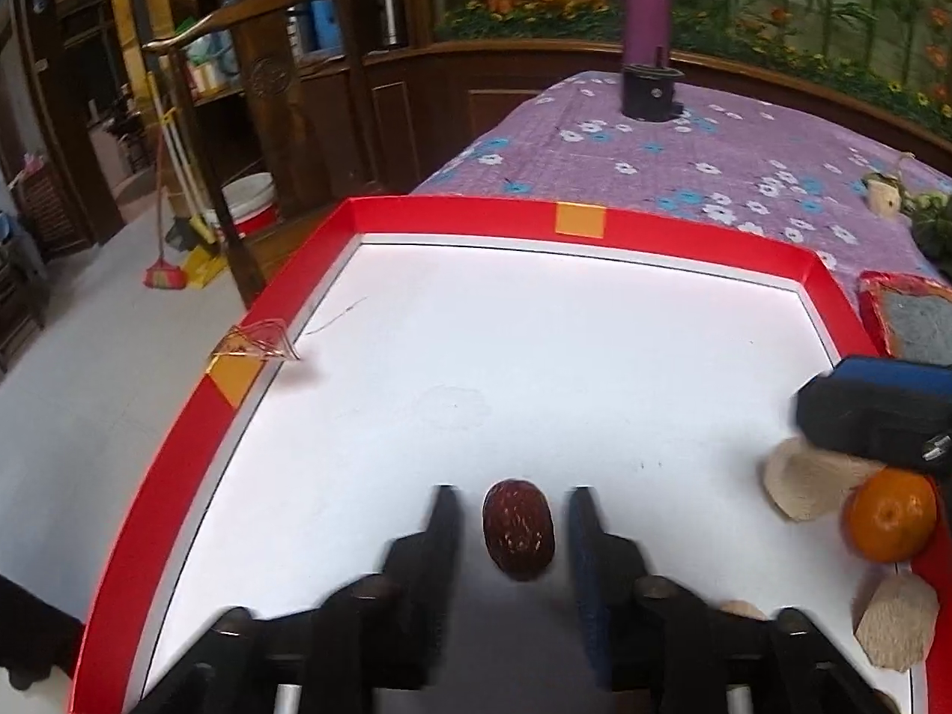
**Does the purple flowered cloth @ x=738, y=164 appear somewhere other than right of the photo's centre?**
No

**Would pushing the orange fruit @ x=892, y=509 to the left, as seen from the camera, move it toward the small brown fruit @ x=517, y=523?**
Yes

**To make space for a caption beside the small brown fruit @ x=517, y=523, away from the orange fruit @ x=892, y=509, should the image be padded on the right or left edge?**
Left

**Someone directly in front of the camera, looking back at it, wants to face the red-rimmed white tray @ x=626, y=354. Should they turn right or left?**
Left

